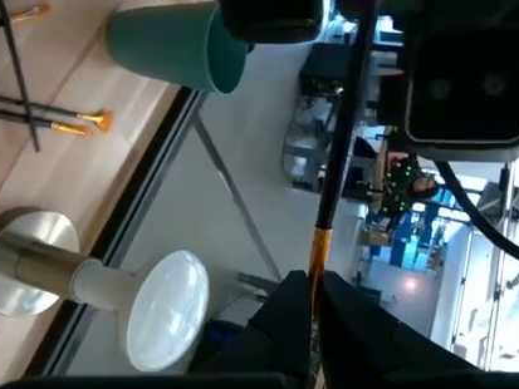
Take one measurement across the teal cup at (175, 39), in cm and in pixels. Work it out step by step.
Actual size ~ 14.0 cm
Endpoints: (107, 25), (247, 54)
Size in pixels = sqrt((247 - 107)**2 + (54 - 25)**2) = 143 px
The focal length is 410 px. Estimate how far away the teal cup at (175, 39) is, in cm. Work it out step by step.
Depth = focal length * actual size / size in pixels = 410 * 14.0 / 143 = 40.1 cm
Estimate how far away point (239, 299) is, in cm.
325.6
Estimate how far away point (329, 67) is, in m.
3.46
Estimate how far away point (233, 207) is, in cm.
280.4
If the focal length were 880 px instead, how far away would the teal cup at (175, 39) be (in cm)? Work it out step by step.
Depth = focal length * actual size / size in pixels = 880 * 14.0 / 143 = 86.2 cm
